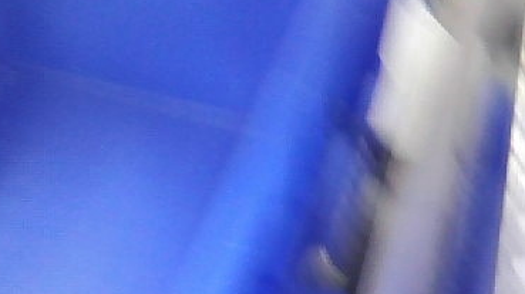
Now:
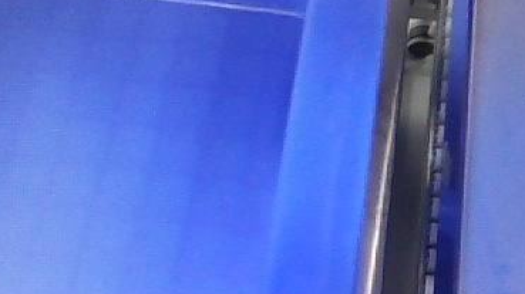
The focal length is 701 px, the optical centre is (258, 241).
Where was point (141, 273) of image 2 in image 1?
[167, 266]
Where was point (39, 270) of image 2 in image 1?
[102, 256]
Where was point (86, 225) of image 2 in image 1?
[137, 234]
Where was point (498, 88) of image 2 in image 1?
[414, 186]
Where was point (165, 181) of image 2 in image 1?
[192, 216]
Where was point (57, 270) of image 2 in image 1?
[114, 257]
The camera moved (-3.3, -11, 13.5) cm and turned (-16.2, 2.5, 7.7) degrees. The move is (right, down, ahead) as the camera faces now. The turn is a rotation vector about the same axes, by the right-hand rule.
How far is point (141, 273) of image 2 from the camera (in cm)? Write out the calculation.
Same point in image 1: (167, 266)
Lens distortion: small
With the camera's turn undone = (167, 266) rotated by (16.2, -2.5, -7.7) degrees = (123, 79)
Parallax in y = 79 − 273 = -194 px
Pixels from centre = 79 − 241 = -162 px
Depth = (focal length × move down − pixels from centre × move ahead) ÷ parallax = (701 × (-11) − (-162) × 13.5) ÷ (-194) = (-7711 − (-2187)) ÷ (-194) = -5524 ÷ (-194) = 28.5 cm
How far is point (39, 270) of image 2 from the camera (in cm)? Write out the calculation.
Same point in image 1: (102, 256)
Lens distortion: small
With the camera's turn undone = (102, 256) rotated by (16.2, -2.5, -7.7) degrees = (54, 77)
Parallax in y = 77 − 270 = -193 px
Pixels from centre = 77 − 241 = -164 px
Depth = (focal length × move down − pixels from centre × move ahead) ÷ parallax = (701 × (-11) − (-164) × 13.5) ÷ (-193) = (-7711 − (-2214)) ÷ (-193) = -5497 ÷ (-193) = 28.5 cm
